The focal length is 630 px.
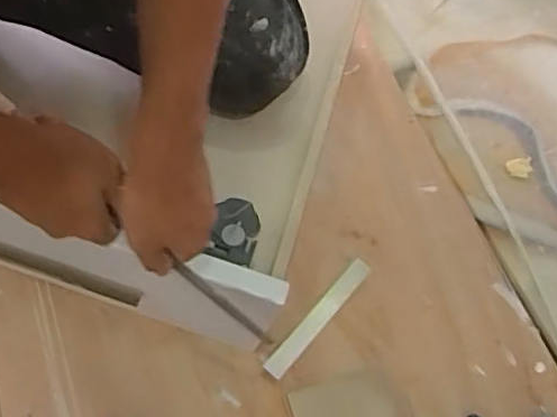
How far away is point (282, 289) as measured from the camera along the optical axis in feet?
1.84

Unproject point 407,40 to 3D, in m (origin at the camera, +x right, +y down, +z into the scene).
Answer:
(0.204, -0.273, 1.049)

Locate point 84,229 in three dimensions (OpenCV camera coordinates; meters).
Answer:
(-0.139, 0.015, 0.438)

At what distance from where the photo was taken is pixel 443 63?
3.402 ft

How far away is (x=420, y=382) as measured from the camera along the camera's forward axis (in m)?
0.73

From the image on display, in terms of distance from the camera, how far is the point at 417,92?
99.8 centimetres

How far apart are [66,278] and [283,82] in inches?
11.70

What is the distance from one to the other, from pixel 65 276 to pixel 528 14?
0.88m

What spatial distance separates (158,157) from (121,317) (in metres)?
0.36

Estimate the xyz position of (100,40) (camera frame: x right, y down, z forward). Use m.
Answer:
(-0.172, -0.162, 0.588)

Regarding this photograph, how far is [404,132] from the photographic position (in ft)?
2.83

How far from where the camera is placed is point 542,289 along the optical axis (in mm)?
885

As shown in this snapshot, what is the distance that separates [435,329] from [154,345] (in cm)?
32.5

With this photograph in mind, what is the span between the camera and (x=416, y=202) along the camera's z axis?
0.82 meters

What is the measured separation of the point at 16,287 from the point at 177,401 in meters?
0.23

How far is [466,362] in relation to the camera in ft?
2.45

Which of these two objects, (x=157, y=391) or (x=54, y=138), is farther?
(x=157, y=391)

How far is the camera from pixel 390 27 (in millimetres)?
1055

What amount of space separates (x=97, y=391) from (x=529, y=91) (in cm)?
78.9
